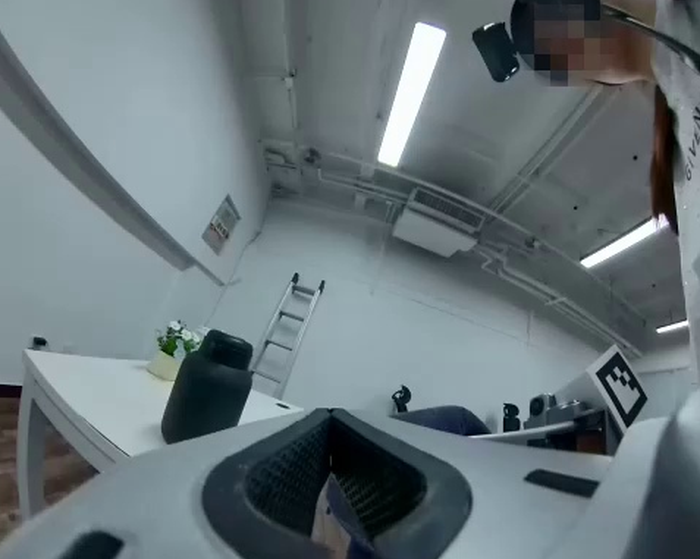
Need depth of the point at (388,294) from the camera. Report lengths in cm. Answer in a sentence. In camera coordinates, the point at (388,294) has a depth of 296.4 cm.
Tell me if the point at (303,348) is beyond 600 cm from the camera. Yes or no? No
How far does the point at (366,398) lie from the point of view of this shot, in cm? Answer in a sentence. From the viewpoint of this photo, the point at (366,398) is 239.4 cm away.
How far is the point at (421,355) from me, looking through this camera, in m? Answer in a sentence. The camera is separated from the point at (421,355) by 2.705 m.
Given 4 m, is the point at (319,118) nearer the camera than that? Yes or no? Yes
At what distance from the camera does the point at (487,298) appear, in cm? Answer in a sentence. The estimated depth of the point at (487,298) from the camera is 319.6 cm.
